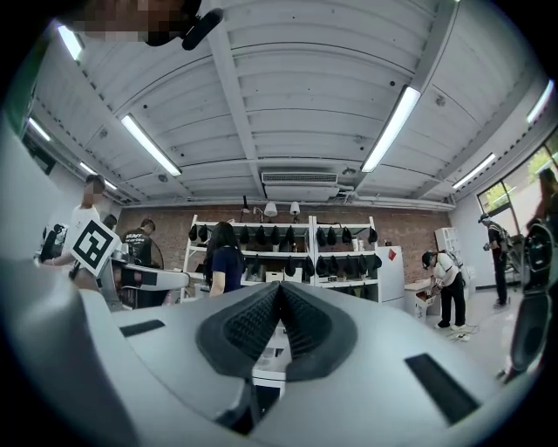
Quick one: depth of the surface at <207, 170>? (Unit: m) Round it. about 2.5 m
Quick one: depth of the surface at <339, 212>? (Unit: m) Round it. about 2.9 m
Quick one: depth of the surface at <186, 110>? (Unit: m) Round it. about 1.3 m
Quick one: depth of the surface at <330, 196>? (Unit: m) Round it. about 2.8 m
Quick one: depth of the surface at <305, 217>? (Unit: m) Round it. about 2.9 m
